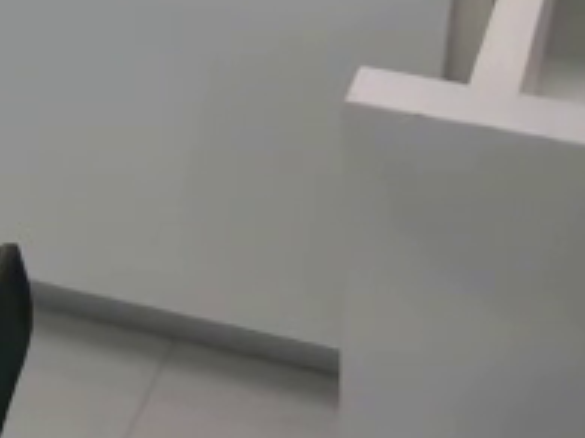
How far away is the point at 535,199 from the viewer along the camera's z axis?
295 mm

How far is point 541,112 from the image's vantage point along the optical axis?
0.937 ft

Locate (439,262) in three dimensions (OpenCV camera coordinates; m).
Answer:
(0.047, 0.015, 0.322)

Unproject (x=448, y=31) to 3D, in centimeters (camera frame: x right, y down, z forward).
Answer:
(8.0, -9.6, 53.1)

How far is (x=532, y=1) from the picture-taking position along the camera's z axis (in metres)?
0.383

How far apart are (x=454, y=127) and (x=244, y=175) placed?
36.3 cm

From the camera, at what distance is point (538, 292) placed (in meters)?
0.318

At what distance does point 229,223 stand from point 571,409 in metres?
0.359

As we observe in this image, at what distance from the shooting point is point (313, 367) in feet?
2.748

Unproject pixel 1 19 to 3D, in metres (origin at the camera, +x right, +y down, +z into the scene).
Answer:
(-0.174, -0.117, 0.613)

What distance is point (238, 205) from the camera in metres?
0.660

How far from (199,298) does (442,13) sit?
303 mm

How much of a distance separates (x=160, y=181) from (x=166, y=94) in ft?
0.239

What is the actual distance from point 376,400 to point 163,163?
0.316m

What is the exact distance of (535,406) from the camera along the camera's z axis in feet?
1.169

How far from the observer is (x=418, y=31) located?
21.08 inches

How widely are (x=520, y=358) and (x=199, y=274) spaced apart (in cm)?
40.3

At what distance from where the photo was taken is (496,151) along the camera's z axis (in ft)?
0.942
